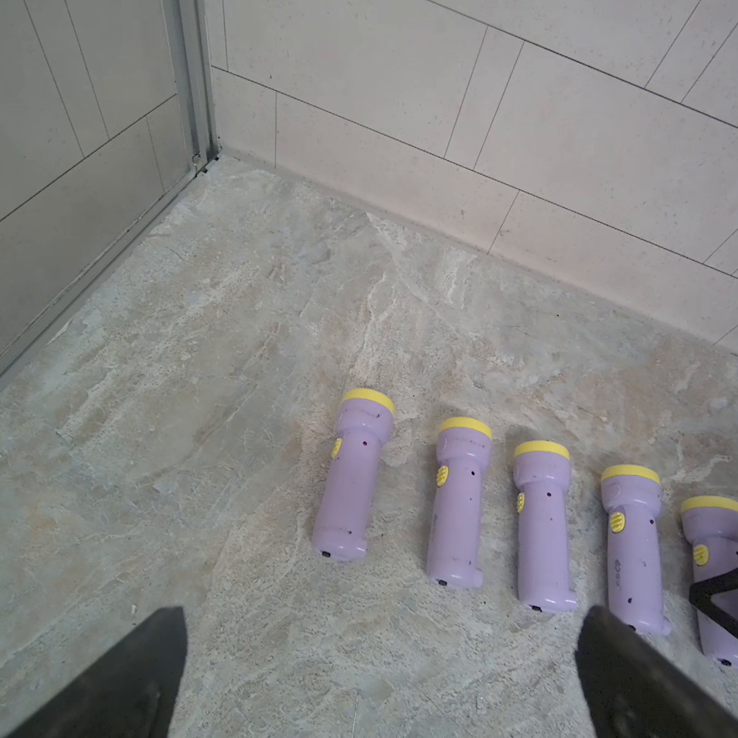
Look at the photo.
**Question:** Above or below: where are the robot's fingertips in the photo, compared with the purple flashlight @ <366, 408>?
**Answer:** below

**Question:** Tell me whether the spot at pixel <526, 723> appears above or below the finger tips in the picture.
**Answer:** below

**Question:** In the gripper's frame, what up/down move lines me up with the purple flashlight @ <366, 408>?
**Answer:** 2.8 inches down

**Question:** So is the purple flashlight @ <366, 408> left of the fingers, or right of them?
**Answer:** left

